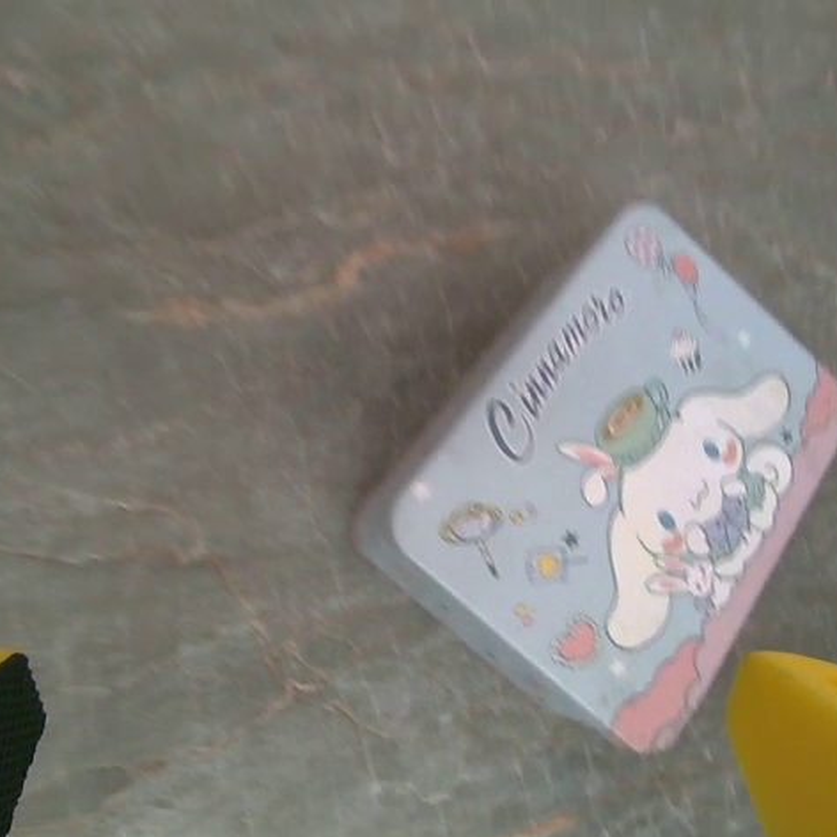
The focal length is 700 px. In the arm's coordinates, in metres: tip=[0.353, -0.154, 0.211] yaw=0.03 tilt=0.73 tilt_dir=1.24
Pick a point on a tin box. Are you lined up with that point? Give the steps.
Tin box: at (612, 550)
Going straight down, the gripper lands at: (241, 618)
Offset right in the image ≈ 0.121 m
Offset up in the image ≈ 0.023 m
Image right, in the arm's axes = (cos(yaw), sin(yaw)) = (cos(0.03), sin(0.03)) = (1.000, 0.030)
Image up, in the arm's axes = (-sin(yaw), cos(yaw)) = (-0.030, 1.000)
Move = offset right * image right + offset up * image up = 0.121 * (1.000, 0.030) + 0.023 * (-0.030, 1.000) = (0.120, 0.027) m
Goal = tip + move = (0.353, -0.154) + (0.120, 0.027) = (0.473, -0.127) m
Length of the move = sqrt(0.120^2 + 0.027^2) = 0.123 m
Lined up (within 0.02 m)? 0.123 >= 0.02, so no
